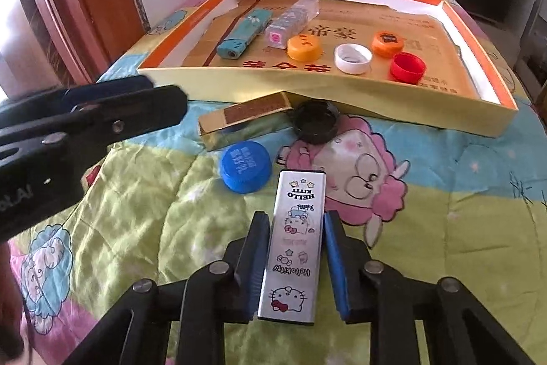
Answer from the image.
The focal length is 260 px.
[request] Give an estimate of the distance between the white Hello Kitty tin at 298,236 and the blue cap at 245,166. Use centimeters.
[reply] 5.0 cm
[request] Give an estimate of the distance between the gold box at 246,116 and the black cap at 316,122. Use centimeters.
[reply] 4.4 cm
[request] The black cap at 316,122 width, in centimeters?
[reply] 3.1 cm
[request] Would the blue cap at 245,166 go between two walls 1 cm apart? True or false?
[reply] false
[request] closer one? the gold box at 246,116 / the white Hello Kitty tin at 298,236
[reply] the white Hello Kitty tin
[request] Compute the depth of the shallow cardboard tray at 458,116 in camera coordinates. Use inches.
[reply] 6.0 in
